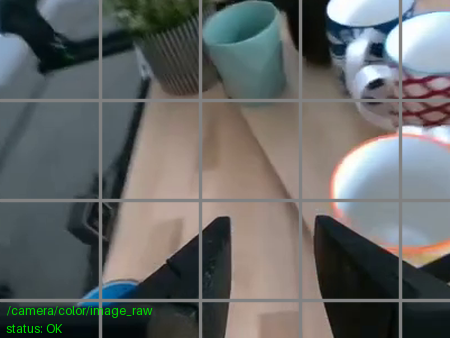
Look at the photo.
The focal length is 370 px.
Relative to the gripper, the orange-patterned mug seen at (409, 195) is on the right.
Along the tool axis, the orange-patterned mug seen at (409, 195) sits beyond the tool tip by 101 mm.
